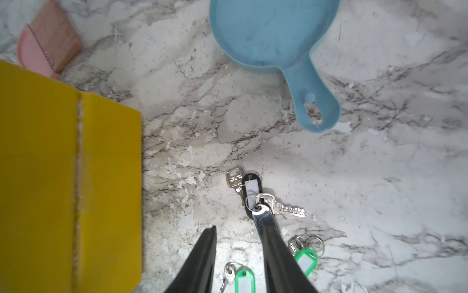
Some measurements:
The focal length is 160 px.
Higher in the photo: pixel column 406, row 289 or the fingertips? The fingertips
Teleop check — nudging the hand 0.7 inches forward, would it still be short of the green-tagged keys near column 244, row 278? Yes
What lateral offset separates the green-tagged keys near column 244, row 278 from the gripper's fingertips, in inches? right 0.4
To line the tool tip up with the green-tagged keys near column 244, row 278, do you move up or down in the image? down
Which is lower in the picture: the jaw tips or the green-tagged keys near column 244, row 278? The green-tagged keys near column 244, row 278
